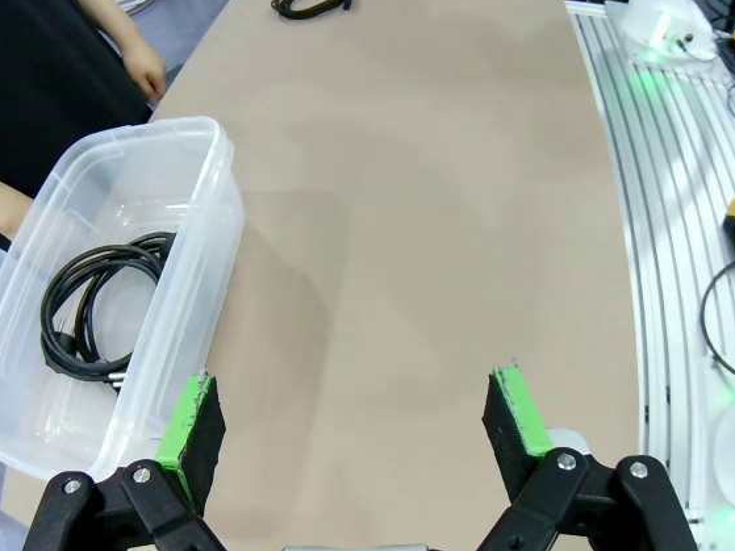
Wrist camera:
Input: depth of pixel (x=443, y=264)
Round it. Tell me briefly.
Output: Close to 42 centimeters.
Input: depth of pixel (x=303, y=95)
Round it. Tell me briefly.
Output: Close to 58 centimeters.
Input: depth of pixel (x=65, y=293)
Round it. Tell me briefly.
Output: Close to 42 centimeters.
